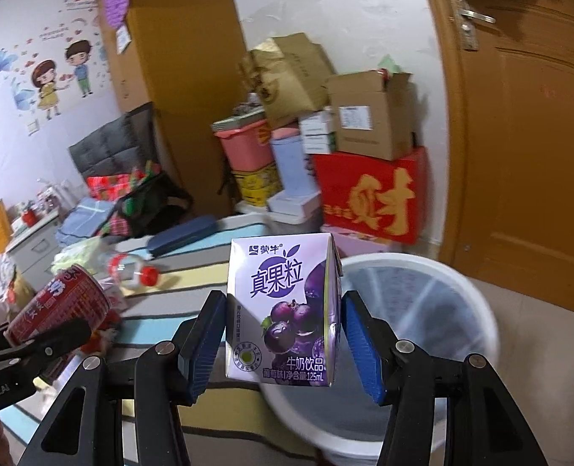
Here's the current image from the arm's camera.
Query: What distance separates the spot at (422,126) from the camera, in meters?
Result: 0.727 m
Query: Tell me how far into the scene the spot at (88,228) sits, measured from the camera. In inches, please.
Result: 29.3 in
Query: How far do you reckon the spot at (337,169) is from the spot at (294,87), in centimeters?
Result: 31.8 cm
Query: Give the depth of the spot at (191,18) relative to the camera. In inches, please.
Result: 32.1 in
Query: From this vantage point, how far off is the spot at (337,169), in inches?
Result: 34.5 in
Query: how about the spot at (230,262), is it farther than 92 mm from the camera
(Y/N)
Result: Y
